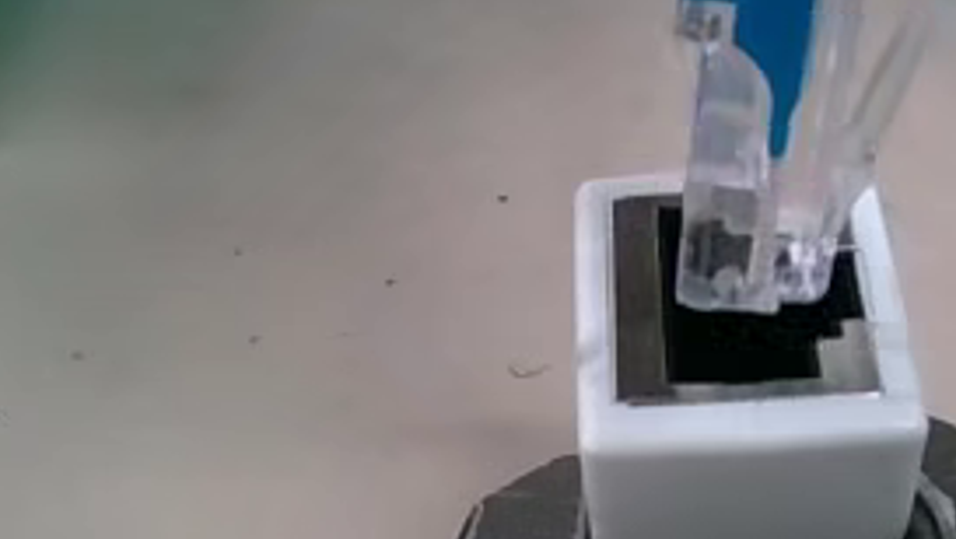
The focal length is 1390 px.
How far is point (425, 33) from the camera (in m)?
0.139
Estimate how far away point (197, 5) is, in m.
0.145
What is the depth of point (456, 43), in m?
0.138
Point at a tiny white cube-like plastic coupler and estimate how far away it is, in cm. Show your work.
Pixel: (751, 442)
Edge pixels: (583, 468), (919, 460)
Size in pixels = √((919 - 583)² + (468 - 460)²) = 336 px
Real size ≈ 1.8 cm
Depth = focal length × real size / size in pixels = 1390 × 1.8 / 336 = 7.4 cm
